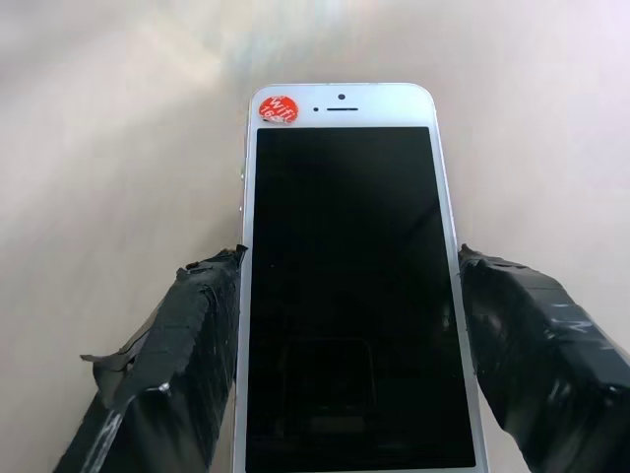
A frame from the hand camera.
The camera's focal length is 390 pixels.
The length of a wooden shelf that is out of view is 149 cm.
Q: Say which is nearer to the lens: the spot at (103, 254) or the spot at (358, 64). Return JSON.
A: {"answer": "spot at (103, 254)"}
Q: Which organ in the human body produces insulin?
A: The pancreas
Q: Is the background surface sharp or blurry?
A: Soft and blurry
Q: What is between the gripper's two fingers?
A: A white smartphone is between the gripper's fingers.
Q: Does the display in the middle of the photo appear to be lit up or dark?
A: The display is dark.
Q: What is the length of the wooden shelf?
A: 149 cm
